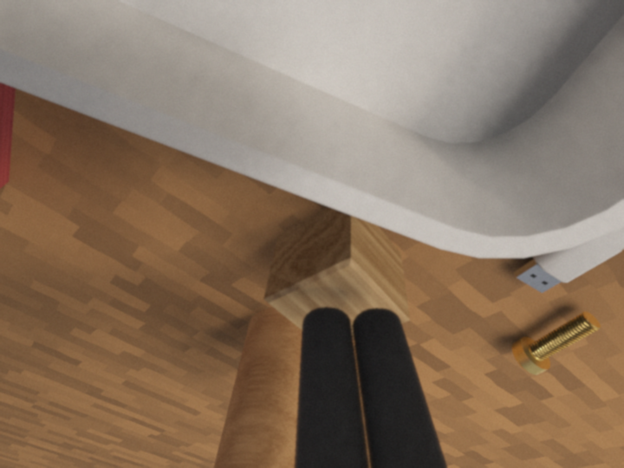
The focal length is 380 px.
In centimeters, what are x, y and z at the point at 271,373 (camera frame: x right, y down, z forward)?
(-1.6, 5.4, 14.4)

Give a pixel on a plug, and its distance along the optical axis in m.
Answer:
[569,261], 0.125 m

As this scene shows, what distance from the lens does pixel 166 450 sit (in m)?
0.303

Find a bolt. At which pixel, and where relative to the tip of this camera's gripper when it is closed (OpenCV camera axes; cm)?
(552, 342), offset (8.9, 2.1, 5.8)

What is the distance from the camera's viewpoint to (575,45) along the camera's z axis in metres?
0.089

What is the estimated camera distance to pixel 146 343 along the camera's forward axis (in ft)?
0.651

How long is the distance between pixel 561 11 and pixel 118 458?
41.2 cm

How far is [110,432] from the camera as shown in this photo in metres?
0.286

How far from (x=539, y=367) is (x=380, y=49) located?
0.143m

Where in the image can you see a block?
(335, 269)

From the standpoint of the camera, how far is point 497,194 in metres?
0.088

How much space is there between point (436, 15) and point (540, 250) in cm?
5.8

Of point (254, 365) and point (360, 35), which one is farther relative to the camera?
point (254, 365)

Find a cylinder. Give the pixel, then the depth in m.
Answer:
(263, 397), 0.138 m

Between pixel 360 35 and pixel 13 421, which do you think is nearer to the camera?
pixel 360 35

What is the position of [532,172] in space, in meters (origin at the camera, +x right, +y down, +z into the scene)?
(0.052, -0.014, 0.089)

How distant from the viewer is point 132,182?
5.11 inches

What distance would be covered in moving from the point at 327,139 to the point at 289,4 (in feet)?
0.115

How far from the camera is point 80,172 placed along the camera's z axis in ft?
0.422

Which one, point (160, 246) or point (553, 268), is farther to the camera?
point (160, 246)

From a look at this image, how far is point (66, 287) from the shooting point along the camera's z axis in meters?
0.172
